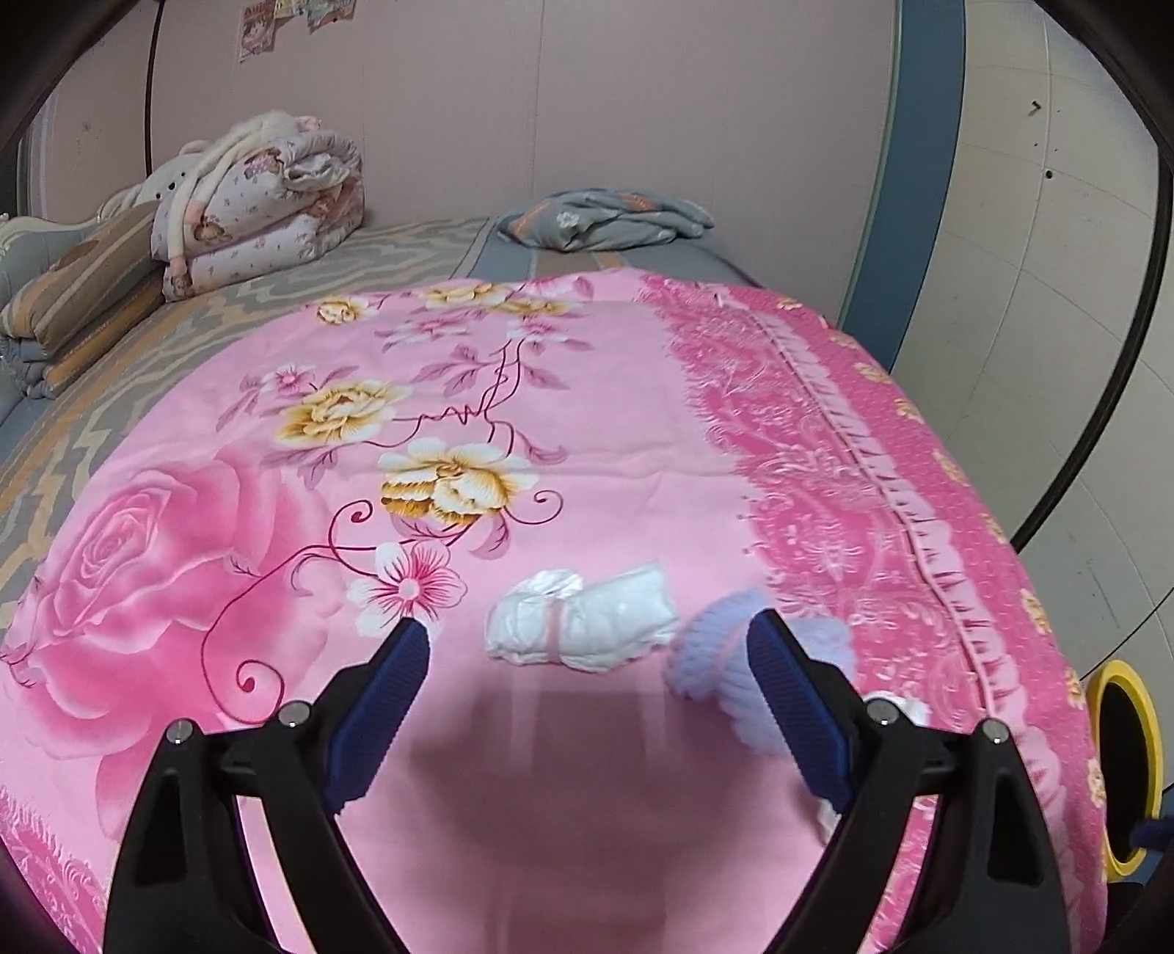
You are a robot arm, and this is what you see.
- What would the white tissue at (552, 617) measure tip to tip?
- 82 mm
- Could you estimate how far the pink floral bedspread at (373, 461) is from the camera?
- 278 mm
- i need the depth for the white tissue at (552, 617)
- 186 mm
